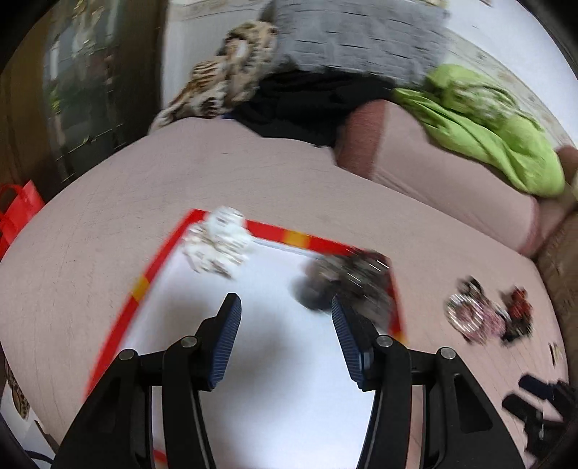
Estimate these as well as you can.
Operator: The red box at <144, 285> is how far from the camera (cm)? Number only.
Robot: 18.4
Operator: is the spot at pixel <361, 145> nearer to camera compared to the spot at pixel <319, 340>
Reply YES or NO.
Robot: NO
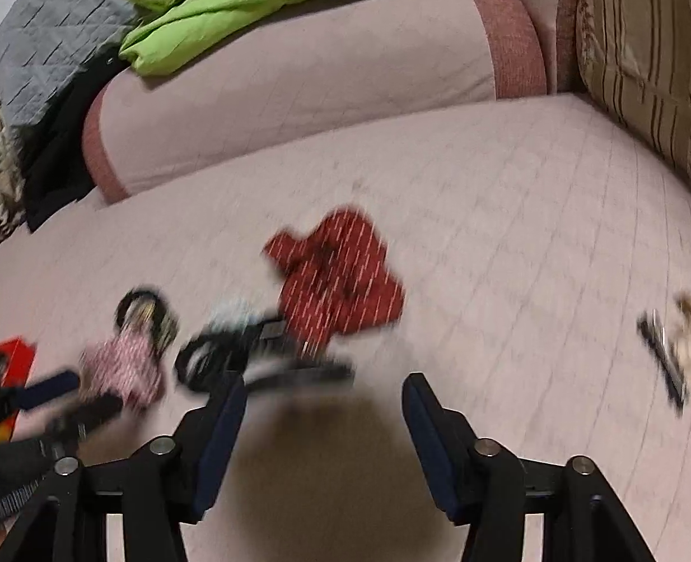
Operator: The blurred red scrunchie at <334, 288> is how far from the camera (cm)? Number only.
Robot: 20.7
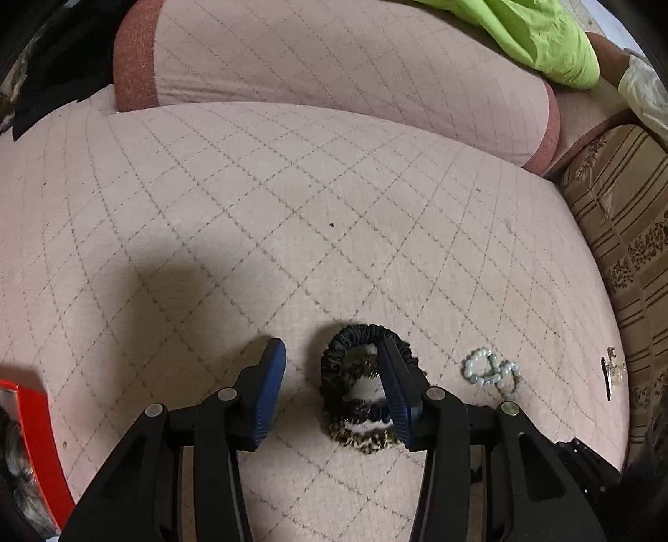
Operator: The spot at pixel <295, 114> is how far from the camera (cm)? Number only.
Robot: 23.0
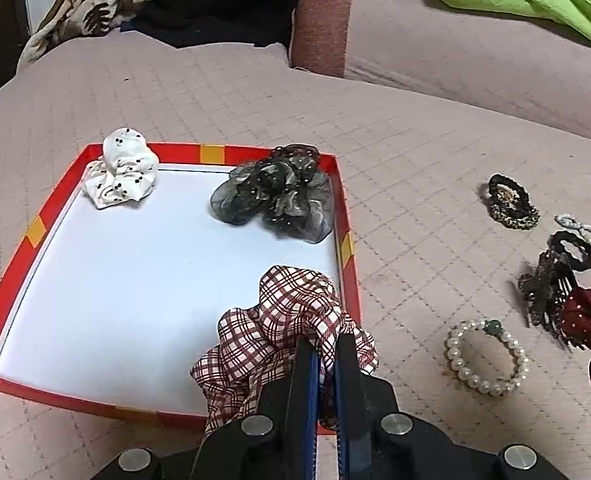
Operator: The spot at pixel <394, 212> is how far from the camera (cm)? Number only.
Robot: 37.8
